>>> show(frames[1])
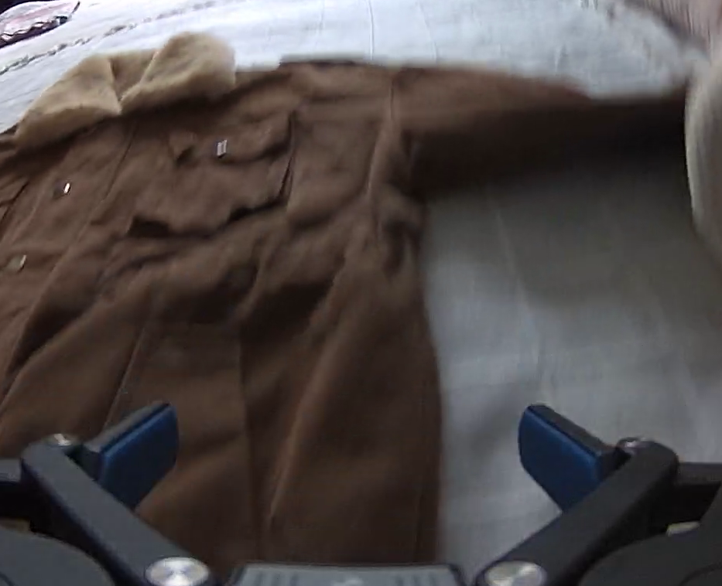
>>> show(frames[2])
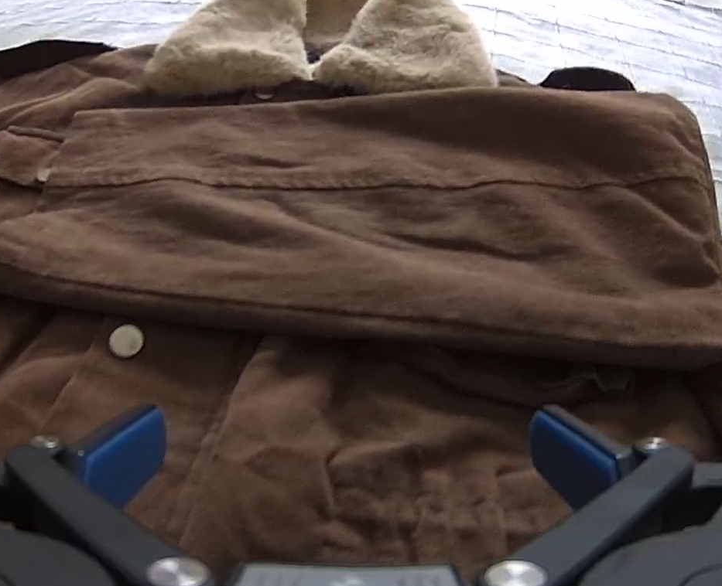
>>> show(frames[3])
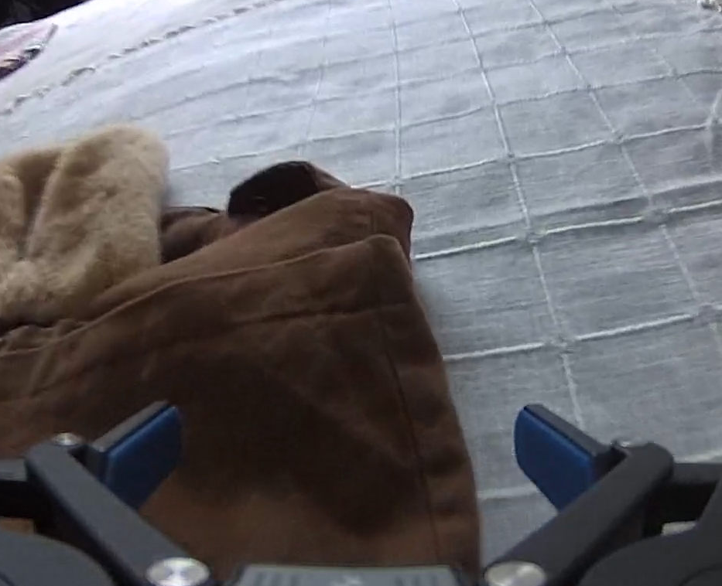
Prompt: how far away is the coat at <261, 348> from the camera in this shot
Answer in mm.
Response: 221 mm

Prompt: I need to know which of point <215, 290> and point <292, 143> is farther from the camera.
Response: Point <292, 143>

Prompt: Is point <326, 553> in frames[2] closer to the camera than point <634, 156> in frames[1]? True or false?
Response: True

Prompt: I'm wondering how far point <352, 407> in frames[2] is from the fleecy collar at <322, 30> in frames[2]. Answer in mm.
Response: 370 mm

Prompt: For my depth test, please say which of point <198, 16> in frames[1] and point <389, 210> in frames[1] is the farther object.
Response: Point <198, 16> in frames[1]

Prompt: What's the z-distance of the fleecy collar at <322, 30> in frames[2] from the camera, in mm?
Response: 463 mm

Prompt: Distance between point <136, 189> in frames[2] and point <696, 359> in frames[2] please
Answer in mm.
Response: 290 mm

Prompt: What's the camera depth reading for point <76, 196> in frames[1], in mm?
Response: 449 mm

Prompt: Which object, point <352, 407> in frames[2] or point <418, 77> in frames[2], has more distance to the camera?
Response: Point <418, 77> in frames[2]

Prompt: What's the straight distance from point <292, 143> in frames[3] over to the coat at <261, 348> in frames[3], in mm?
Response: 246 mm

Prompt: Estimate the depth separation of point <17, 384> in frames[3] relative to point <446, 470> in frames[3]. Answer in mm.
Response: 35 mm

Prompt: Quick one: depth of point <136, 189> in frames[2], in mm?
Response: 296 mm

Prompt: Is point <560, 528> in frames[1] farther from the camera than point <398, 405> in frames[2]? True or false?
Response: False

